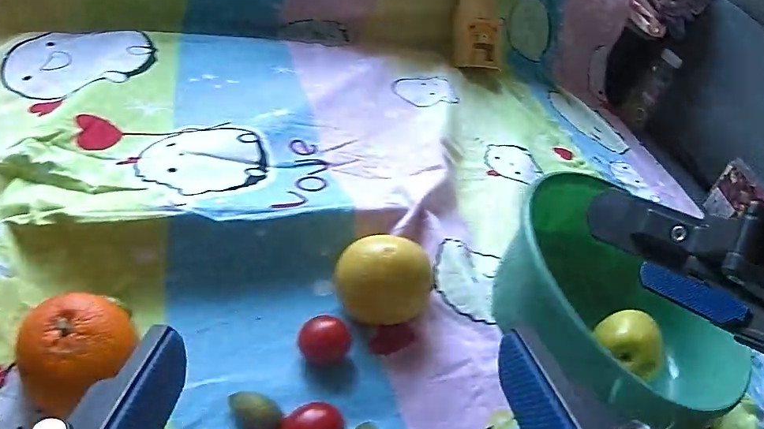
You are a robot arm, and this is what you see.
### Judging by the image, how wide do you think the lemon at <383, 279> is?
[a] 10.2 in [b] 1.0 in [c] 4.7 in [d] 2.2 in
d

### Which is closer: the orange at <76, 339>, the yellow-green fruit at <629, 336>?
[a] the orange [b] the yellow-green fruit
a

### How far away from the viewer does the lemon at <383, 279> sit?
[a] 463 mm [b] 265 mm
b

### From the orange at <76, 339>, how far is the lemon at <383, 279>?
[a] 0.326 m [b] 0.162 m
b

